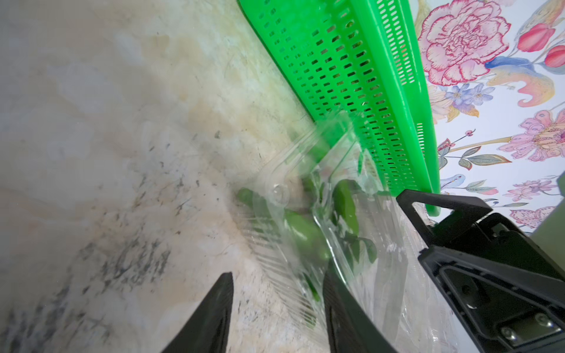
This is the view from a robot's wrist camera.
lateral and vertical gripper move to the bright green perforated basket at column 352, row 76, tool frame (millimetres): right by 61 and up by 80
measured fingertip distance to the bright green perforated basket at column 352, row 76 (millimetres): 157
